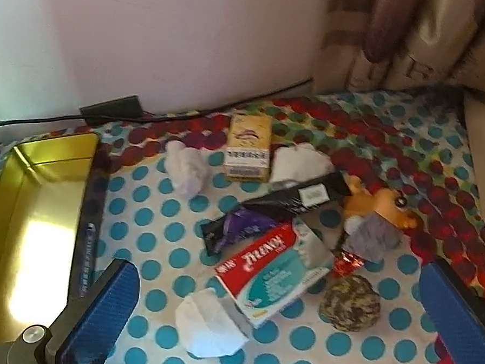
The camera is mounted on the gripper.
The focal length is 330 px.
Along its longest axis, the black packet at 254,216 measures 15.9 cm.
The real width of the black packet at 254,216 is roughly 3.4 cm.
The gold tray at 23,258 has a depth from the camera of 30.6 cm.
The camera sees the black packet at 254,216 at a depth of 33.4 cm.
